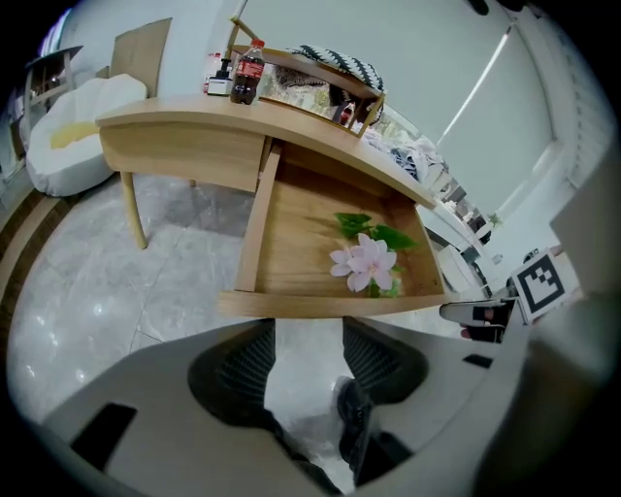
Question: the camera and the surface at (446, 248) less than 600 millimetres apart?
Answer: Nope.

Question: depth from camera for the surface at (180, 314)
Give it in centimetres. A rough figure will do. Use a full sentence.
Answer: Measured from the camera, the surface at (180, 314) is 33 centimetres away.

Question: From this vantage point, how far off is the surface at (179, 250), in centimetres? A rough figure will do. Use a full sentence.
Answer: Seen from the camera, the surface at (179, 250) lies at a depth of 43 centimetres.

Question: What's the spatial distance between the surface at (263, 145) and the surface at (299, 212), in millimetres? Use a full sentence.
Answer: The surface at (263, 145) and the surface at (299, 212) sit about 126 millimetres from each other.

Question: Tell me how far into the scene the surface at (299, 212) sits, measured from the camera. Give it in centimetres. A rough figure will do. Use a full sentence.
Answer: From where the picture was taken, the surface at (299, 212) is about 24 centimetres away.

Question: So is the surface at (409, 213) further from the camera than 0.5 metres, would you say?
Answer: Nope.

